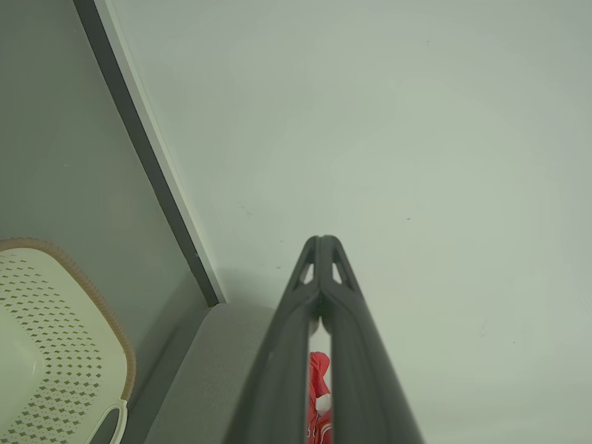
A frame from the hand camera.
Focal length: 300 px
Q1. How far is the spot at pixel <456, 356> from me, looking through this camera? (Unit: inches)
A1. About 31.5 inches

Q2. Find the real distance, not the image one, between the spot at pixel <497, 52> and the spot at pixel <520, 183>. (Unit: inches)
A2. About 9.8 inches

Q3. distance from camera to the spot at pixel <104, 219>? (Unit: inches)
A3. About 22.7 inches

